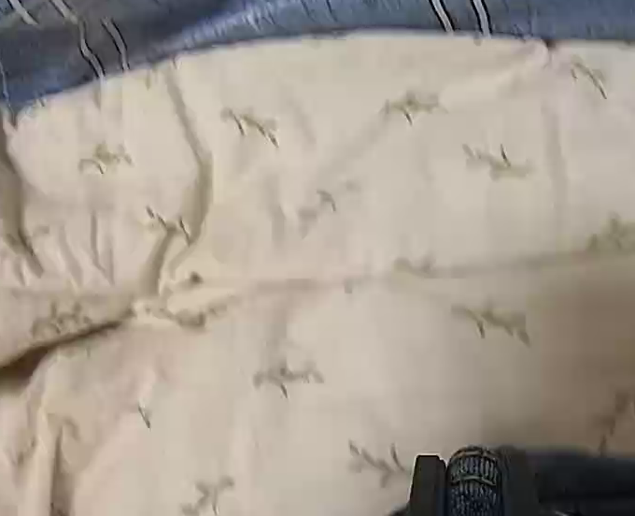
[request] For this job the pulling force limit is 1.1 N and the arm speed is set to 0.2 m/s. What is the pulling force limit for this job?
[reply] 1.1 N
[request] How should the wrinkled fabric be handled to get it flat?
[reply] Pinch it gently near an edge and pull slowly so the creases smooth out without tearing it.
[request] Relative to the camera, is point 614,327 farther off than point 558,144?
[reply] No.
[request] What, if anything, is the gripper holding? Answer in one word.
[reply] Nothing
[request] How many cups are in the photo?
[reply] There are no cups in the photo.
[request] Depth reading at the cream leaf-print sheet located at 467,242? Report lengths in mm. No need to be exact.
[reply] 190 mm.
